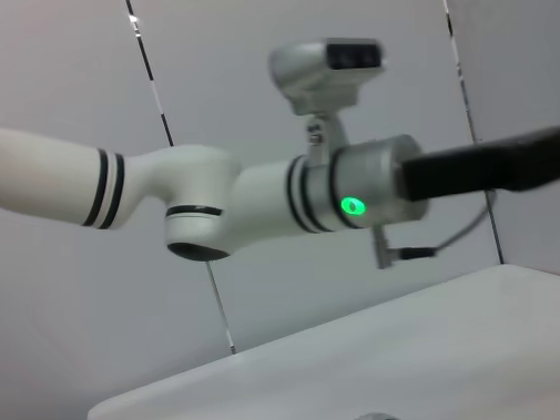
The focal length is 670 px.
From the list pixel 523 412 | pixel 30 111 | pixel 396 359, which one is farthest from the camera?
pixel 30 111

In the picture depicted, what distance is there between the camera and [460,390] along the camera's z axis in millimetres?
594

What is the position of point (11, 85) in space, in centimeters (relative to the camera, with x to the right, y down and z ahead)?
(-30.8, -14.3, 80.2)

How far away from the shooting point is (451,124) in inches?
35.91

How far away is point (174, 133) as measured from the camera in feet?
2.765

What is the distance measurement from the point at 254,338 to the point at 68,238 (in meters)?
0.267

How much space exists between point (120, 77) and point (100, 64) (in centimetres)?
2.6

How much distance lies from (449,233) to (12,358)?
58.5 centimetres

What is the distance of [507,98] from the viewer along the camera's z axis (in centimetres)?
82.4

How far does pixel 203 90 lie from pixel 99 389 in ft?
1.294

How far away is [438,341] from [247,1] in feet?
1.540

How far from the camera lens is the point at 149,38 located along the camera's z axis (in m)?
0.827

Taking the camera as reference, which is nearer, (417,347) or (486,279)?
(417,347)

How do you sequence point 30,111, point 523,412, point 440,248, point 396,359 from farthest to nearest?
point 440,248 → point 30,111 → point 396,359 → point 523,412

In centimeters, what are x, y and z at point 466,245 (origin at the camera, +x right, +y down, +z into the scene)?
(26.3, 5.0, 93.6)

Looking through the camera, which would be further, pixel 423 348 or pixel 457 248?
pixel 457 248

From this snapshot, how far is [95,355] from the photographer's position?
842mm

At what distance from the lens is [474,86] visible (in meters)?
0.887

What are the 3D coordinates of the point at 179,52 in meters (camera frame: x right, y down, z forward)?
(-0.122, -0.191, 0.835)

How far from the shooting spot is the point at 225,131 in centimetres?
85.5

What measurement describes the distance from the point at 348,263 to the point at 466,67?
305 millimetres

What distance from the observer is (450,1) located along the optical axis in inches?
34.67
